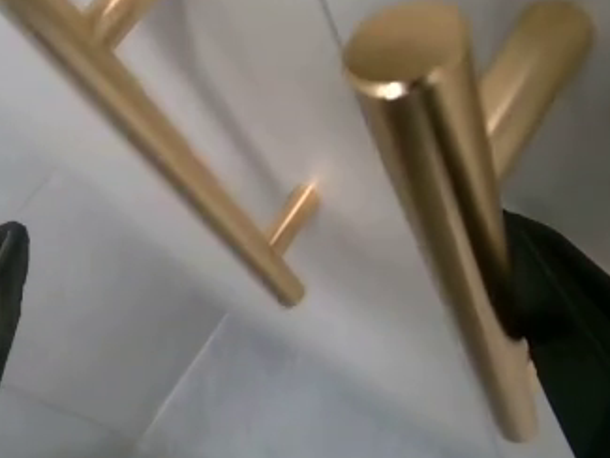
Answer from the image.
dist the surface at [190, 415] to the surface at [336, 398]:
21.4 cm
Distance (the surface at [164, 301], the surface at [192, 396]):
15.5 cm
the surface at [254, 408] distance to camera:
79.2 cm
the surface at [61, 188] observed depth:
60.6 cm
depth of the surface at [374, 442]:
71.7 cm
